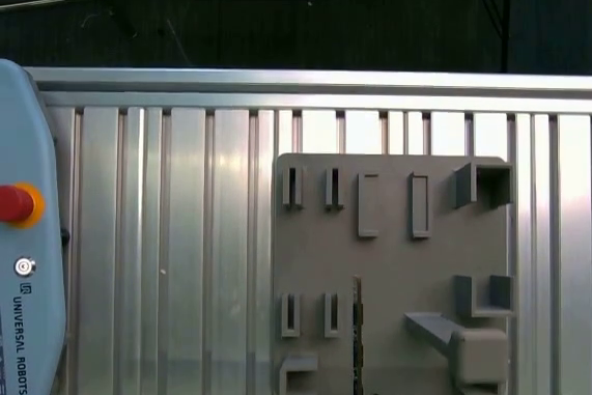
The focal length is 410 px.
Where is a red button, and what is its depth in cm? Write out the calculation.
Location: (17, 204)
Edges: (17, 188), (17, 221)
Size in pixels = 221 - 188 = 33 px
True size ≈ 2.5 cm
Distance = focal length * true size / size in pixels = 410 * 2.5 / 33 = 31.1 cm
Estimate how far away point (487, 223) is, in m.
0.37
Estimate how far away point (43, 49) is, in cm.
119.0
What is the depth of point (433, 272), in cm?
36.5
